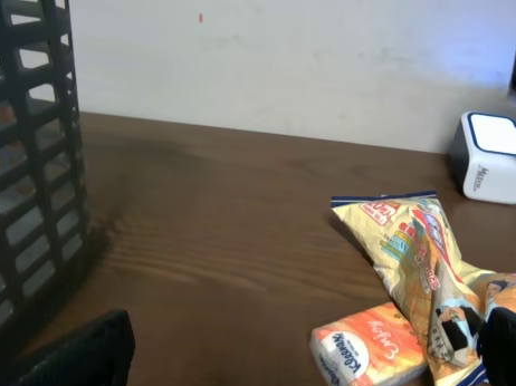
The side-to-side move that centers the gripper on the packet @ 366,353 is 4 cm to the right.
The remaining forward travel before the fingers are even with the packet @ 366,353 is 10 cm.
